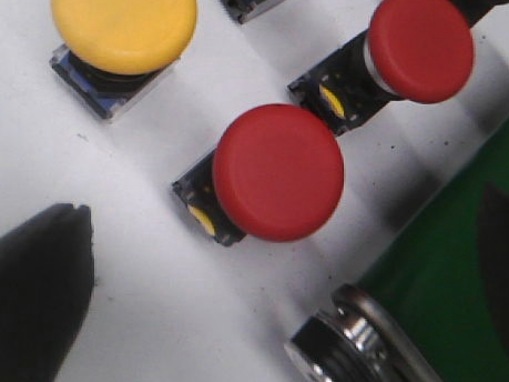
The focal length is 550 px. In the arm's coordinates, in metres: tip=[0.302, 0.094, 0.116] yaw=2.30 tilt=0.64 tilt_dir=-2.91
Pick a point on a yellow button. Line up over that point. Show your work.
Yellow button: at (124, 8)
Where the gripper would land: (183, 245)
Offset right in the image ≈ -0.035 m
Offset up in the image ≈ 0.065 m
Image right, in the arm's axes = (cos(yaw), sin(yaw)) = (cos(2.30), sin(2.30)) = (-0.666, 0.746)
Image up, in the arm's axes = (-sin(yaw), cos(yaw)) = (-0.746, -0.666)
Move = offset right · image right + offset up · image up = -0.035 · (-0.666, 0.746) + 0.065 · (-0.746, -0.666) = (-0.025, -0.069) m
Goal = tip + move = (0.302, 0.094) + (-0.025, -0.069) = (0.277, 0.025) m
Distance to move = √((-0.025)² + (-0.069)²) = 0.073 m
Lined up already (within 0.02 m)? 0.073 ≥ 0.02, so no
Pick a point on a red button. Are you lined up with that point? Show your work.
Red button: at (277, 163)
Where the gripper would land: (183, 245)
Offset right in the image ≈ 0.010 m
Offset up in the image ≈ 0.026 m
Image right, in the arm's axes = (cos(yaw), sin(yaw)) = (cos(2.30), sin(2.30)) = (-0.666, 0.746)
Image up, in the arm's axes = (-sin(yaw), cos(yaw)) = (-0.746, -0.666)
Move = offset right · image right + offset up · image up = 0.010 · (-0.666, 0.746) + 0.026 · (-0.746, -0.666) = (-0.026, -0.010) m
Goal = tip + move = (0.302, 0.094) + (-0.026, -0.010) = (0.276, 0.084) m
Distance to move = √((-0.026)² + (-0.010)²) = 0.028 m
Lined up (within 0.02 m)? 0.028 ≥ 0.02, so no
